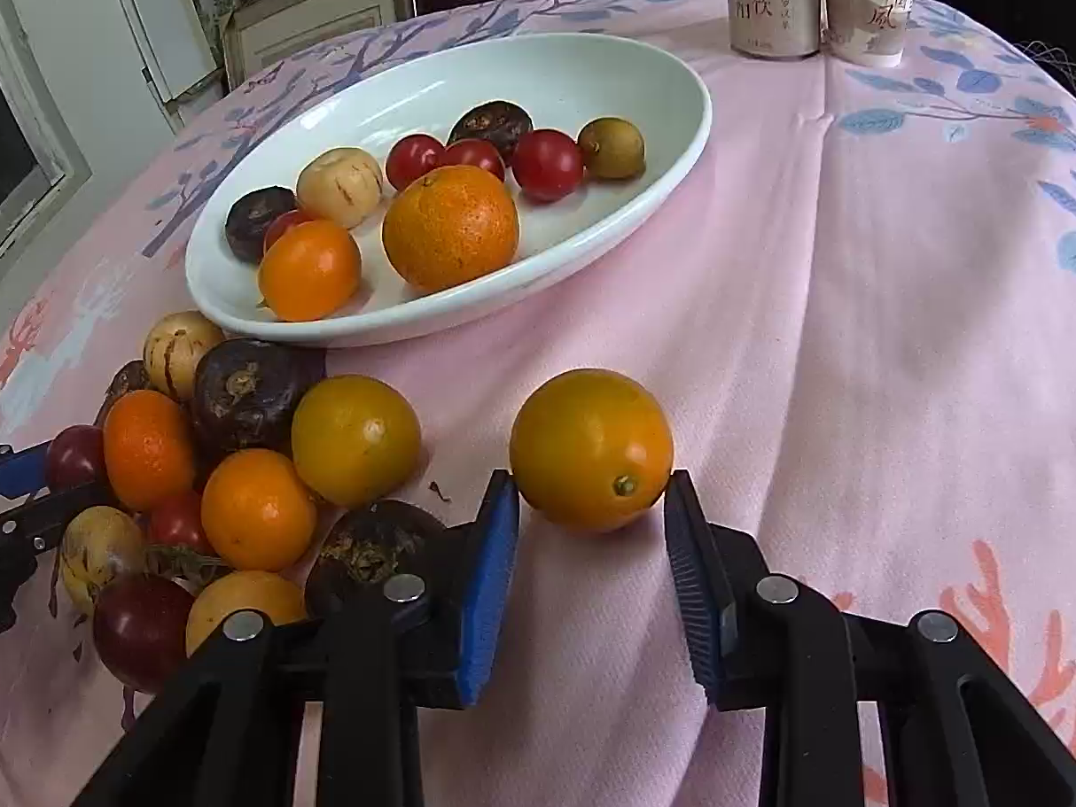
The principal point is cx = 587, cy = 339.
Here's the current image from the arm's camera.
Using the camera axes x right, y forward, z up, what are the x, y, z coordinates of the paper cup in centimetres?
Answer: [17.1, 25.5, 21.3]
